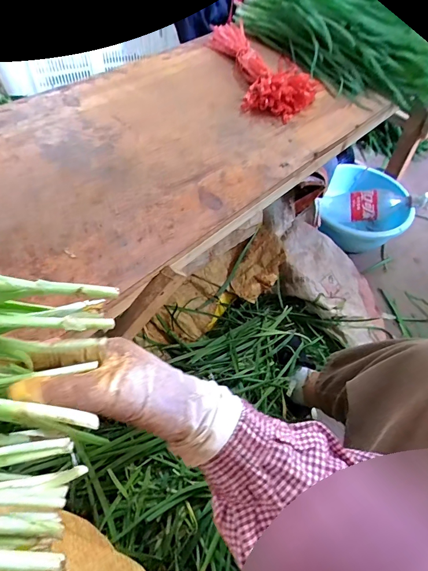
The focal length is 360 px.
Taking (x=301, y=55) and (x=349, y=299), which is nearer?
(x=301, y=55)

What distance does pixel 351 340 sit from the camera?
0.83 meters

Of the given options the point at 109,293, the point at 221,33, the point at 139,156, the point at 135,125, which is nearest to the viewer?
the point at 109,293

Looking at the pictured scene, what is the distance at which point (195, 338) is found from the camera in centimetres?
76.0

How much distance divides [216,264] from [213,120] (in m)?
0.32

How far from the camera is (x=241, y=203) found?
47.6 centimetres

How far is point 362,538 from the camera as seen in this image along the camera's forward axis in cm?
22.2

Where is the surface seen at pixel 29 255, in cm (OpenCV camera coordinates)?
(-21.5, -3.5, 41.4)

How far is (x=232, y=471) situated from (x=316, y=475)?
0.184ft

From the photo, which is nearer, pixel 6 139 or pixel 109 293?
pixel 109 293

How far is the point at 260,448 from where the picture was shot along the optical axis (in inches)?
9.32

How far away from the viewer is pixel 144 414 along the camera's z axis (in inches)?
8.44

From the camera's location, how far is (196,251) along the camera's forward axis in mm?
456

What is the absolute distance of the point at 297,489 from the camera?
0.23m

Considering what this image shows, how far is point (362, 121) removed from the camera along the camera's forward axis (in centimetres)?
58.4

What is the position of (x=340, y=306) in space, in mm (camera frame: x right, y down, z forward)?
(298, 50, 838)

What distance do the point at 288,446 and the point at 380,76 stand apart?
663 millimetres

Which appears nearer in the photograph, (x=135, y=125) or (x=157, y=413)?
(x=157, y=413)

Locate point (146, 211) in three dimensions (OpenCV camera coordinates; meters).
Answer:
(-0.088, -0.096, 0.462)

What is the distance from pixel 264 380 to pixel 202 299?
0.687 ft

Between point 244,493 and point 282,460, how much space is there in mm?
35

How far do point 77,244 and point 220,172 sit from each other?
223mm

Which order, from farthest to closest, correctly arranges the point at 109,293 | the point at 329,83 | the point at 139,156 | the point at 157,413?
1. the point at 329,83
2. the point at 139,156
3. the point at 157,413
4. the point at 109,293
